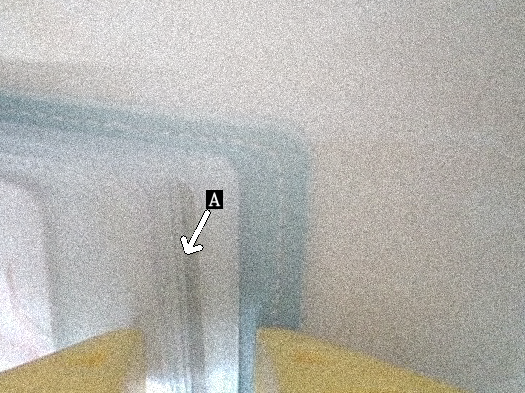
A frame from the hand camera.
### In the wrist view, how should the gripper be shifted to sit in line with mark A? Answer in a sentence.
The horizontal and vertical correction to target mark A is 0.2 cm left and 2.2 cm up.

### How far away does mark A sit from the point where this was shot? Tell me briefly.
The depth of mark A is 8.3 cm.

